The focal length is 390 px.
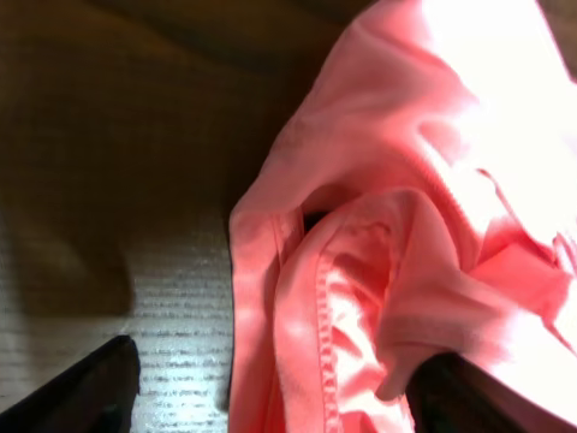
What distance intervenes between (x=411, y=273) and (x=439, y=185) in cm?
2.6

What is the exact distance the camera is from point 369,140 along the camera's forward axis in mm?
91

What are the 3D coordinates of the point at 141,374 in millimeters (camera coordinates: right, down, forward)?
(-42, 46, 110)

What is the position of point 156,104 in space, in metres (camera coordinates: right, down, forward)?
(-0.033, -0.028, 0.097)

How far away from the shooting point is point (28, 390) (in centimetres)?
10.0

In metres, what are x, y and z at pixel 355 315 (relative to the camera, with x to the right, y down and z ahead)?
(0.017, 0.025, 0.100)

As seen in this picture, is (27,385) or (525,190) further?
(525,190)

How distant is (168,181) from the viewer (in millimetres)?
101

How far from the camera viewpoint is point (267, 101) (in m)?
0.106

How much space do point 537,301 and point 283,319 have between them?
0.072 metres

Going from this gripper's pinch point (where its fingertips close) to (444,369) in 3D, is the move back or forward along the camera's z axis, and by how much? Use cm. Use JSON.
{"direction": "back", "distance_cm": 1.9}

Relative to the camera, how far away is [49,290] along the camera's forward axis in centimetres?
9.7

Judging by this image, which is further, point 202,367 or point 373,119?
point 202,367

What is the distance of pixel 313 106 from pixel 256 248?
39mm

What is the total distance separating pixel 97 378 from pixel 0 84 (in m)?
0.068

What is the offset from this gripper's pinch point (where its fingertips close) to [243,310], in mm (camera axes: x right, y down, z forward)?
(-8, -7, 18)

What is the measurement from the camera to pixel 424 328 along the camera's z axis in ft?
0.267

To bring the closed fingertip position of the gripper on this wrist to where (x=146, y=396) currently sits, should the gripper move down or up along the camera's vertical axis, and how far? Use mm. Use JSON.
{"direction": "down", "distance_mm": 19}

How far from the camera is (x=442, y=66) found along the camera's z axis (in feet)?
0.326

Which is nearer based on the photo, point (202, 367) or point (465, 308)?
point (465, 308)

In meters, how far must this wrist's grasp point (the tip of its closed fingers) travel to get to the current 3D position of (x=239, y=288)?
0.023

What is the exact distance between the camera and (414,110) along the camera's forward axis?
0.304ft

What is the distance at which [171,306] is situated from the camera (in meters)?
0.109

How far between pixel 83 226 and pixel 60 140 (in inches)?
0.86
